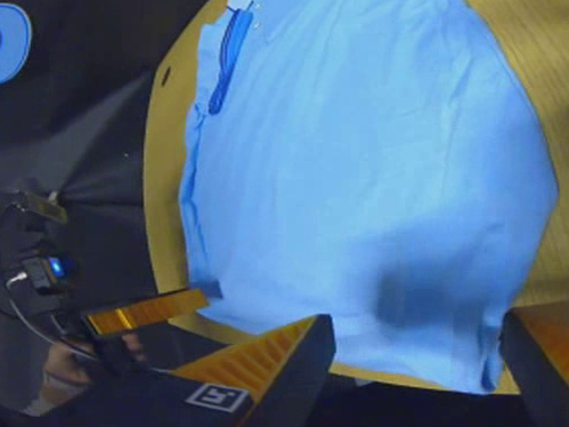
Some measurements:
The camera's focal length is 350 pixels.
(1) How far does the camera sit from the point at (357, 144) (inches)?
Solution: Around 8.0 in.
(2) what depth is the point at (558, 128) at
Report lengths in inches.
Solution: Roughly 4.4 in.
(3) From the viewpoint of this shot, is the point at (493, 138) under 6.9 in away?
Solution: yes
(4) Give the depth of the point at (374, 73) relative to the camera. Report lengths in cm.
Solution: The camera is 19.4 cm from the point at (374, 73).
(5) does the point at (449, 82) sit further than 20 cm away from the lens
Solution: no
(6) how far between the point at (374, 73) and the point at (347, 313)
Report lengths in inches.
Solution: Best guess: 6.8 in.
